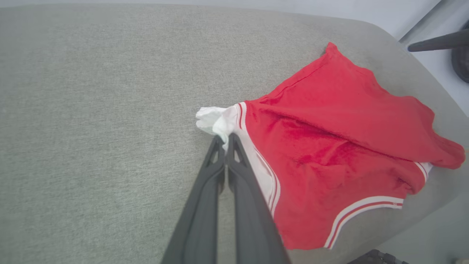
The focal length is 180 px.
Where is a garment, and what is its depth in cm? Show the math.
Position in the image: (344, 146)
Edges: (288, 78), (380, 207)
Apparent span = sqrt((380 - 288)**2 + (207 - 78)**2) = 158 px
Actual span ~ 22.3 cm
Depth = focal length * actual span / apparent span = 180 * 22.3 / 158 = 25.4 cm
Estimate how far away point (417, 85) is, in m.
0.40
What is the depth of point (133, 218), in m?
0.17
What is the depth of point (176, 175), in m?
0.20
